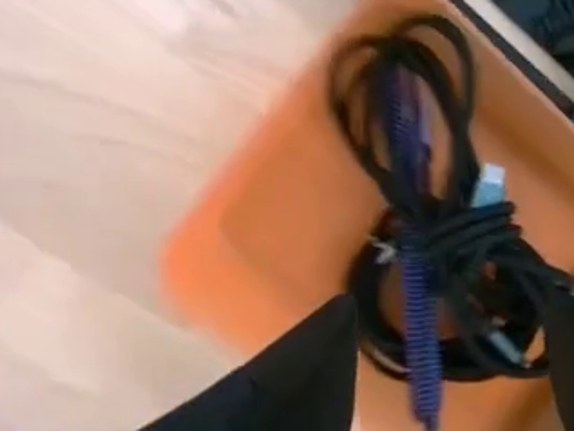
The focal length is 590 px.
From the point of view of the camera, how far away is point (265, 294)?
0.248 meters

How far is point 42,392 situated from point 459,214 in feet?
0.614

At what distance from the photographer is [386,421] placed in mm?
211

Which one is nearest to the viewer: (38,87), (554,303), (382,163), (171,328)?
(554,303)

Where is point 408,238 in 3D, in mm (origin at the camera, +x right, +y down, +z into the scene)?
(42, 8, 200)

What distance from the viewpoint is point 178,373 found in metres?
0.258

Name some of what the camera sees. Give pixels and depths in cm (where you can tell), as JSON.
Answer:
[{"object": "orange bin", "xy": [218, 258], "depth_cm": 24.5}, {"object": "USB-C Cables", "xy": [435, 241]}]

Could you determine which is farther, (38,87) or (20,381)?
(20,381)

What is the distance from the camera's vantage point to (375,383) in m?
0.230

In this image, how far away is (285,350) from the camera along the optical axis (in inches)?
3.21

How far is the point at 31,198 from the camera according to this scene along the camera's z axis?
24.2cm

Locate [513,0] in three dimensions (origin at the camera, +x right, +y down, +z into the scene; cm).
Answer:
(18.3, -17.5, 45.1)

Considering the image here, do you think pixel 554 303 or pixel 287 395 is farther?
pixel 554 303

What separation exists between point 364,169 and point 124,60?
9.7 cm

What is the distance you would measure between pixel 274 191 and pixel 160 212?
0.045 m

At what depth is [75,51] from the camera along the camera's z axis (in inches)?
8.95

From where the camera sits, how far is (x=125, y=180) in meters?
0.239

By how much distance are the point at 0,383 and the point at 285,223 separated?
133 mm
